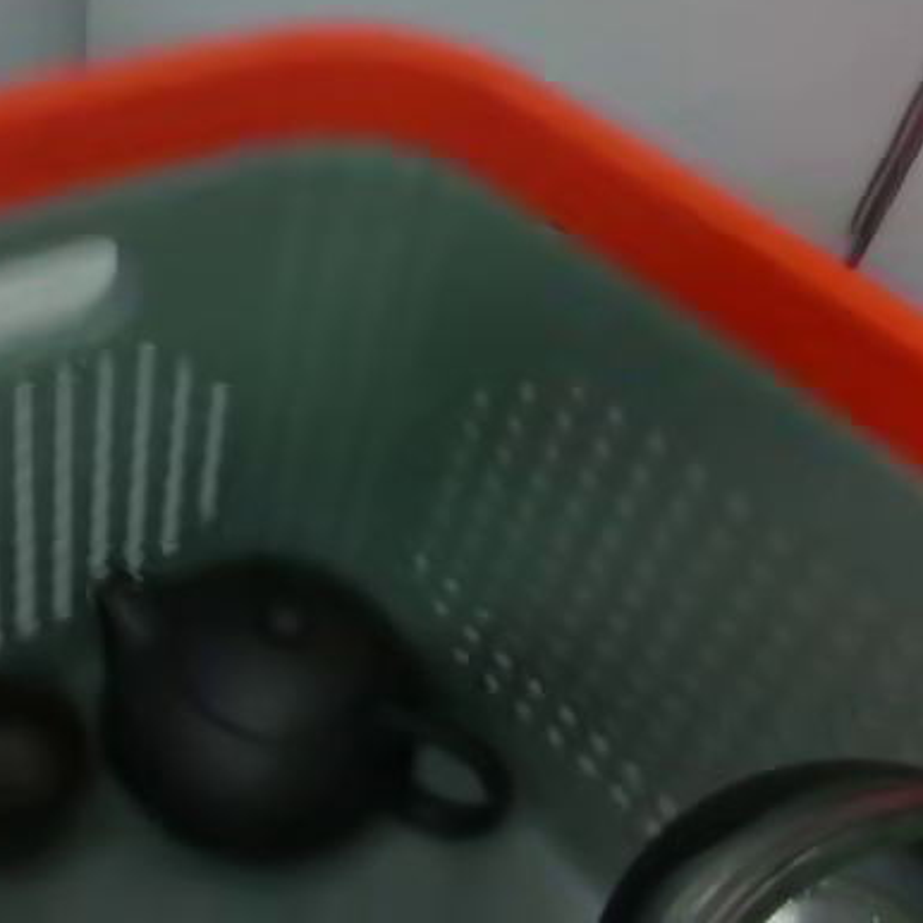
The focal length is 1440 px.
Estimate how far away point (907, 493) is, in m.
0.274
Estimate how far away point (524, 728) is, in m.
0.371
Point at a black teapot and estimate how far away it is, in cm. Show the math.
Pixel: (269, 720)
Opposite edges: (104, 725), (425, 690)
Size in the image = sqrt((425 - 104)^2 + (725 - 690)^2) = 323 px
True size ≈ 8.1 cm
Distance from the camera = focal length * true size / size in the image = 1440 * 8.1 / 323 = 36.1 cm
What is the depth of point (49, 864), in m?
0.354
